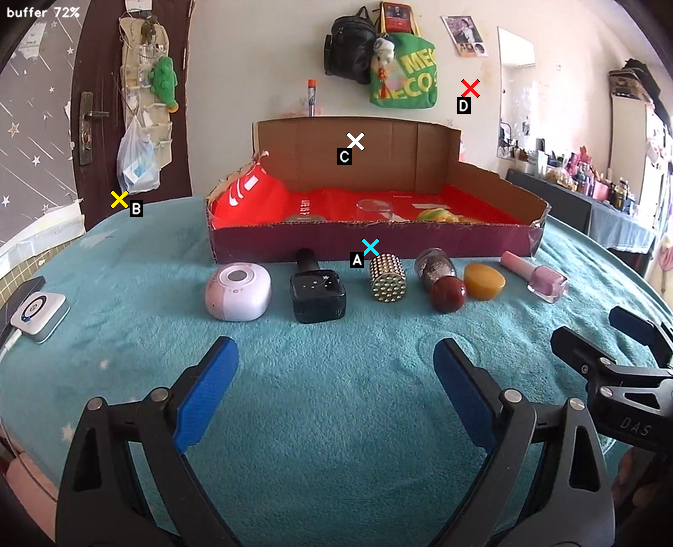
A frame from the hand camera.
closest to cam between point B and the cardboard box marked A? cardboard box marked A
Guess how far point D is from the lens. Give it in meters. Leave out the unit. 1.002
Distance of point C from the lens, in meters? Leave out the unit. 0.411
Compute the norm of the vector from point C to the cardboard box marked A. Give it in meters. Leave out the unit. 0.274
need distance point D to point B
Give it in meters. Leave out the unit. 1.721
